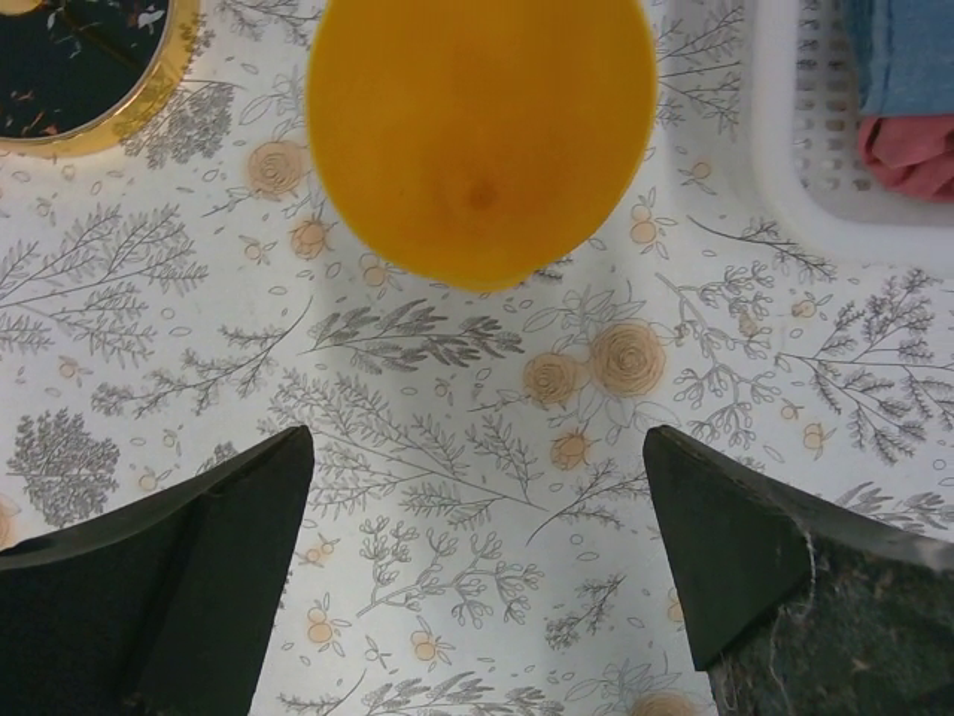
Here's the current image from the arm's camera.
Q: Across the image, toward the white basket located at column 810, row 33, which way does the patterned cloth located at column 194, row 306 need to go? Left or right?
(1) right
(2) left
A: (1)
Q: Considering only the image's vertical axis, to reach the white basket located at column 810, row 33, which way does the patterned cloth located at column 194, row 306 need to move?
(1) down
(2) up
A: (2)
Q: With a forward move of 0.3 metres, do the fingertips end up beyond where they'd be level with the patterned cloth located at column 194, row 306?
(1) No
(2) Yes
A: (2)
